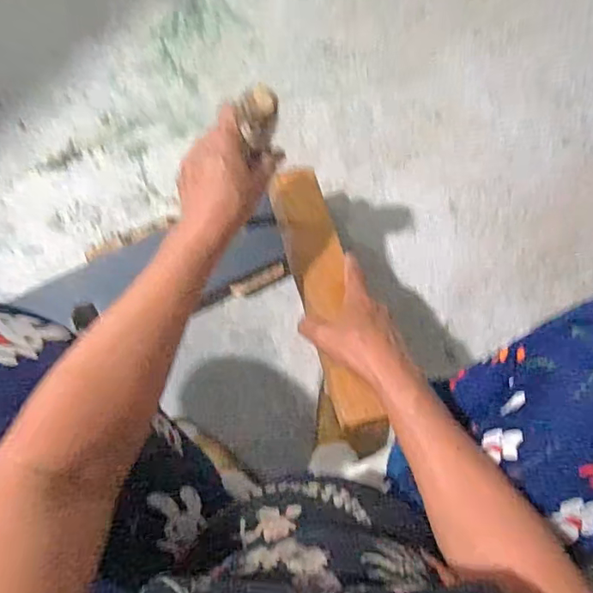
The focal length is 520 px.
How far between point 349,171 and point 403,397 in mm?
377

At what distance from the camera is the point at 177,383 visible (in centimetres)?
67.2

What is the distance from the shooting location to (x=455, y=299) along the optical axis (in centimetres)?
69.0

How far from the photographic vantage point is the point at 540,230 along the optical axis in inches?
27.36

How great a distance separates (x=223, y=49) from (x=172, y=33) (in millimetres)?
66

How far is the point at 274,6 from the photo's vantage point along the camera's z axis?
677 mm

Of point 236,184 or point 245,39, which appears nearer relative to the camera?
point 236,184

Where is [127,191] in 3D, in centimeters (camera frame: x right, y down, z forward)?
(-21.3, -13.2, 67.8)

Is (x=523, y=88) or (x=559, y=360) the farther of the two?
(x=523, y=88)

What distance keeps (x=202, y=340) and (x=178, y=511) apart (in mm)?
299

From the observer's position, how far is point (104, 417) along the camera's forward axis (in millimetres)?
328

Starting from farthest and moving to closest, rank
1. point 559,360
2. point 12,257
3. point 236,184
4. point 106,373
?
1. point 12,257
2. point 236,184
3. point 559,360
4. point 106,373

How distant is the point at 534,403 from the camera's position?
390mm

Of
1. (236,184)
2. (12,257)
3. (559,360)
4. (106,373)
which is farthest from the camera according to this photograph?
(12,257)

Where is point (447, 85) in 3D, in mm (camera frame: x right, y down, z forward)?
(203, -281, 687)

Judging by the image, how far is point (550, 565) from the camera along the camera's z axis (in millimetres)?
330

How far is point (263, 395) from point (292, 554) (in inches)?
14.11

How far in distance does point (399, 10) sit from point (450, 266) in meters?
0.342

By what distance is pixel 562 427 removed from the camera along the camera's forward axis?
1.232 feet

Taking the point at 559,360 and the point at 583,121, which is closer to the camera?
the point at 559,360

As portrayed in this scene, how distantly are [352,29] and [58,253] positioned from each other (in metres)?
0.473

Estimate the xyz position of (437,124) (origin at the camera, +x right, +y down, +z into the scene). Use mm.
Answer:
(190, -230, 689)

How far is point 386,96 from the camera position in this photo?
690 millimetres
